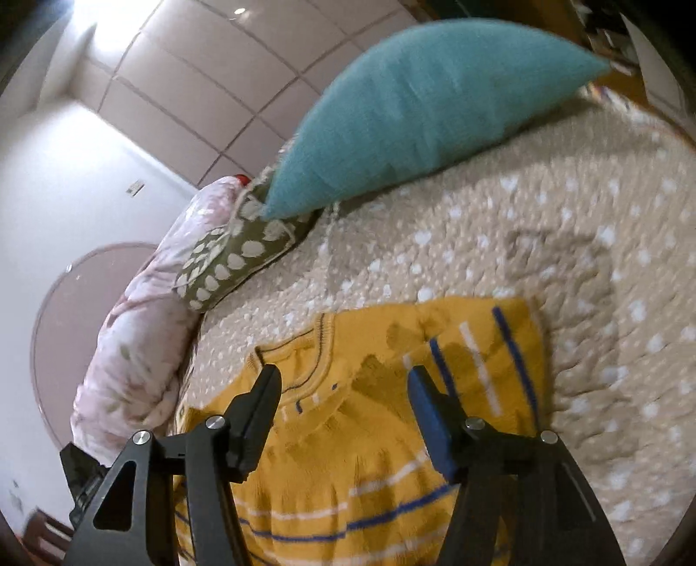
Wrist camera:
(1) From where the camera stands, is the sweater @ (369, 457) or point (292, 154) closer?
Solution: the sweater @ (369, 457)
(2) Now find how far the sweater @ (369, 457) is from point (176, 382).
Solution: around 0.612 m
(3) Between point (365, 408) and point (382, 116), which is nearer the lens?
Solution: point (365, 408)
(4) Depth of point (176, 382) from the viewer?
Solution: around 0.559 m
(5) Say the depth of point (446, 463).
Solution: around 0.063 m
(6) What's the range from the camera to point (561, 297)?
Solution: around 0.129 m
